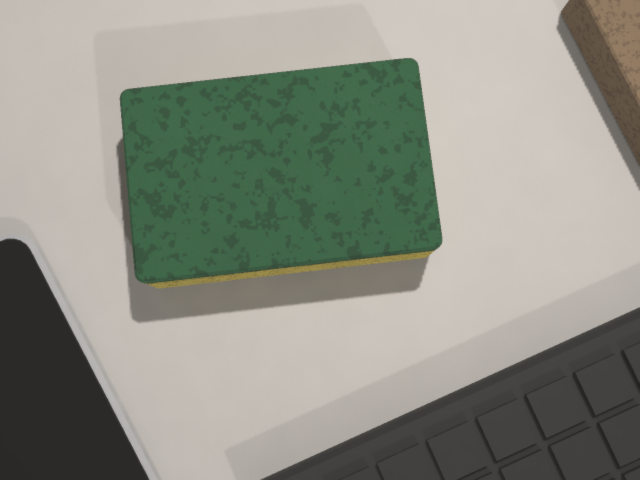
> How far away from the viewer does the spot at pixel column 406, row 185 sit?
I'd estimate 273 millimetres.
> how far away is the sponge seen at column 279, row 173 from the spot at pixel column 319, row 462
Best guess: 101 millimetres.
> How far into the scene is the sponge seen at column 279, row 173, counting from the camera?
Close to 273 millimetres.
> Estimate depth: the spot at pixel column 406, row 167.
It's about 274 millimetres away.
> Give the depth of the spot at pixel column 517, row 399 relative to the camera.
About 276 millimetres from the camera.
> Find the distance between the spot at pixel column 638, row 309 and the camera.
I'd say 290 millimetres.
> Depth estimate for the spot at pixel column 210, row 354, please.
The camera is 294 millimetres from the spot at pixel column 210, row 354.
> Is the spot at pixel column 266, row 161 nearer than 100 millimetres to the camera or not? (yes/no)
No.
